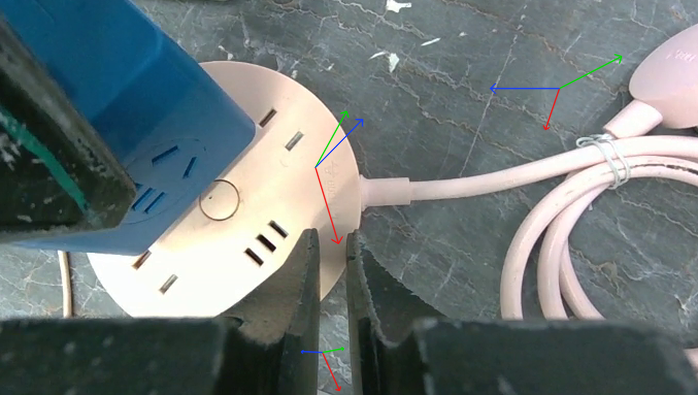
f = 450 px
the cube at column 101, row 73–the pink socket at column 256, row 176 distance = 7.3 cm
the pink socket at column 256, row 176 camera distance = 15.6 cm
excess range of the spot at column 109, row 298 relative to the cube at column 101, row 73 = 10.7 cm
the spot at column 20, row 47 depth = 6.1 cm
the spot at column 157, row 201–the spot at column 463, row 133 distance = 11.7 cm
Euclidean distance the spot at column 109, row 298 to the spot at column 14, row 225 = 12.6 cm
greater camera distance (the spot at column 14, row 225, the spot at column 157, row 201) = The spot at column 157, row 201
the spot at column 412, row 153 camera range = 18.1 cm
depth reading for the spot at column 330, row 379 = 17.8 cm
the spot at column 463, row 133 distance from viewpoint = 17.9 cm
